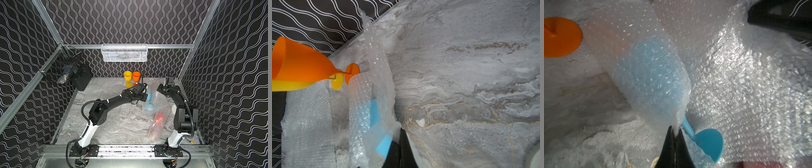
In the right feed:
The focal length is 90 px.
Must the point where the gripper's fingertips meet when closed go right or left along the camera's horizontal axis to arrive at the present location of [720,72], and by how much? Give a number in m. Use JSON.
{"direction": "right", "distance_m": 0.065}

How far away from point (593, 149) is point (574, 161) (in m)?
0.024

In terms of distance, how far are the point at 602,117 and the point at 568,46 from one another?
0.131 metres

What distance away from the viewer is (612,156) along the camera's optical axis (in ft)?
0.481

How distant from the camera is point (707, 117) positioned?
16.0cm

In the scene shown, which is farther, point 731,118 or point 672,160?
point 731,118

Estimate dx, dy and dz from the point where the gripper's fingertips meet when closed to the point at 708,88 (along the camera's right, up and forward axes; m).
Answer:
(0.050, 0.040, 0.053)

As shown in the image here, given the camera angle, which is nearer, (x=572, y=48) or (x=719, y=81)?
(x=719, y=81)

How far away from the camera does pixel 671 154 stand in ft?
0.204

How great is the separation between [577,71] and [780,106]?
0.321 m

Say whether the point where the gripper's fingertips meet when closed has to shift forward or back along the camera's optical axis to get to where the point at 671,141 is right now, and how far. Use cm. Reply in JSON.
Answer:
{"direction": "back", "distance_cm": 2.2}

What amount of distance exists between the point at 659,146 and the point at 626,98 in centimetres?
9.9

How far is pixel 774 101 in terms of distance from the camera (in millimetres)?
132

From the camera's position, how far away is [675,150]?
6.6cm

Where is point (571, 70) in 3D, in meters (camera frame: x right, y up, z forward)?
(-0.177, 0.016, 0.158)

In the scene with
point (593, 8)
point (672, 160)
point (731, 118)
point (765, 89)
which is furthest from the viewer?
point (593, 8)

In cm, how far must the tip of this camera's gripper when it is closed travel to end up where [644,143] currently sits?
10.0

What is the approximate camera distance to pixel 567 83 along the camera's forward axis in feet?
0.500

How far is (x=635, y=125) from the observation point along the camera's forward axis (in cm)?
16.4

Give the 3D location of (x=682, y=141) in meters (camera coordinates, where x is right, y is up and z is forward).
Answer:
(0.005, -0.044, 0.073)

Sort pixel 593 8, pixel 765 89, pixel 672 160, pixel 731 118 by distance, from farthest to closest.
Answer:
pixel 593 8 → pixel 731 118 → pixel 765 89 → pixel 672 160

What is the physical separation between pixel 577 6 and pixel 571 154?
9.72 inches

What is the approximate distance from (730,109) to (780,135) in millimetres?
74

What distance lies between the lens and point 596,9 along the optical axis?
189 mm

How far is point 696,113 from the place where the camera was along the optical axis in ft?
0.536

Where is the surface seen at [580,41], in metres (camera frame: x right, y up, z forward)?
(-0.175, 0.067, 0.171)

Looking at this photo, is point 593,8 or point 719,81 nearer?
point 719,81
